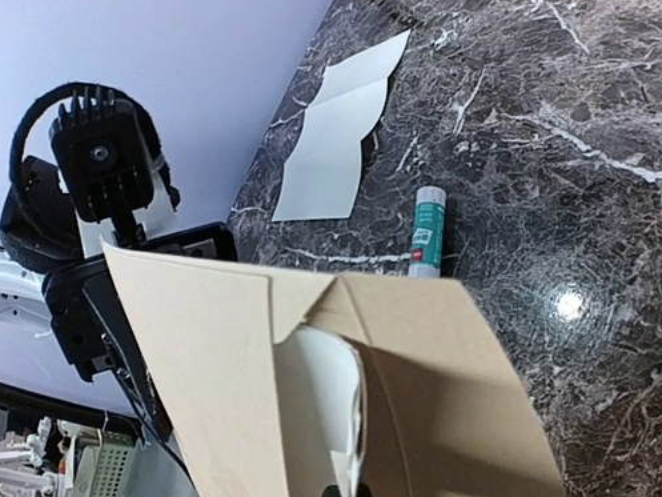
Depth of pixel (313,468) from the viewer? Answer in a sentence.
The camera sees pixel (313,468) at a depth of 0.092 m.
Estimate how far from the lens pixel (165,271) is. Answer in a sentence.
From the lens, pixel (165,271) is about 0.109 m away.
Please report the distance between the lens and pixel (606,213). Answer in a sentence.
The range from the camera to pixel (606,213) is 0.240 m.
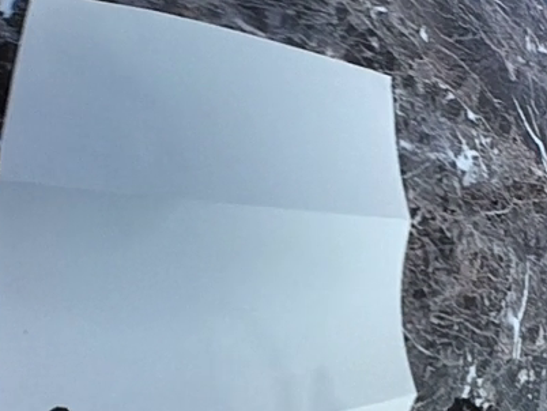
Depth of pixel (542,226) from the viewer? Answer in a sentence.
The camera sees pixel (542,226) at a depth of 0.318 m.
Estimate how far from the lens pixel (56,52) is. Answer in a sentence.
From the lens, pixel (56,52) is about 0.161 m away.
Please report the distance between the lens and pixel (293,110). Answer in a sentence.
The range from the camera to pixel (293,110) is 0.212 m.
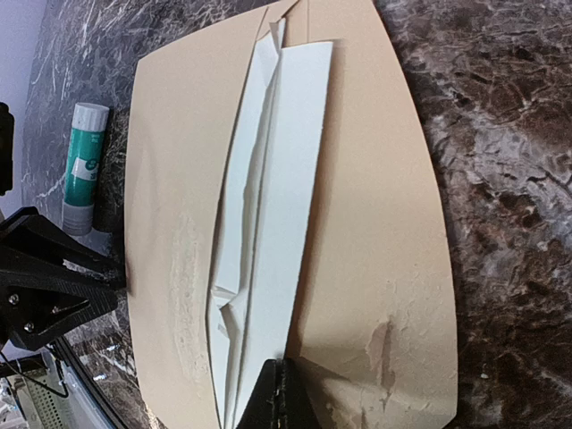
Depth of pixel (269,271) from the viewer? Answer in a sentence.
The camera sees pixel (269,271) at a depth of 0.094 m.
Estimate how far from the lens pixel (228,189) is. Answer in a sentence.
From the lens, pixel (228,189) is about 0.103 m away.
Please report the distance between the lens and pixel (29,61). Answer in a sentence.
The range from the camera to pixel (29,61) is 0.485 m.
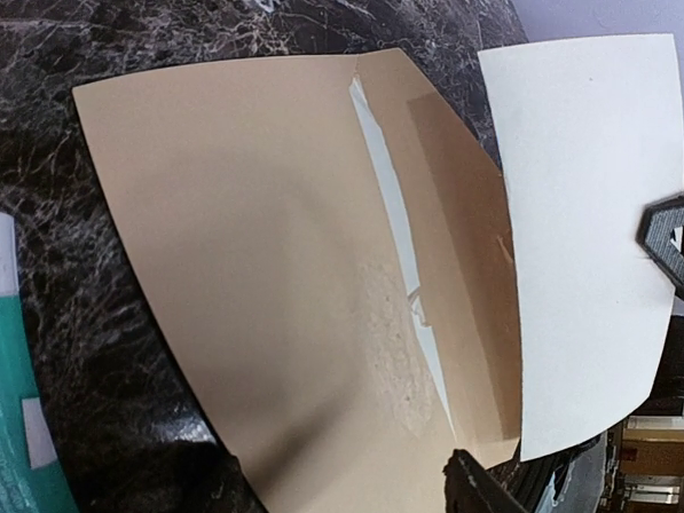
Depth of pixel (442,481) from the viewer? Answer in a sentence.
The camera sees pixel (442,481) at a depth of 0.158 m.
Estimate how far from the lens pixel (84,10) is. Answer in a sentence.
From the lens, pixel (84,10) is about 0.073 m away.
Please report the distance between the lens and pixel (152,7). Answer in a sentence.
The range from the camera to pixel (152,7) is 0.088 m.
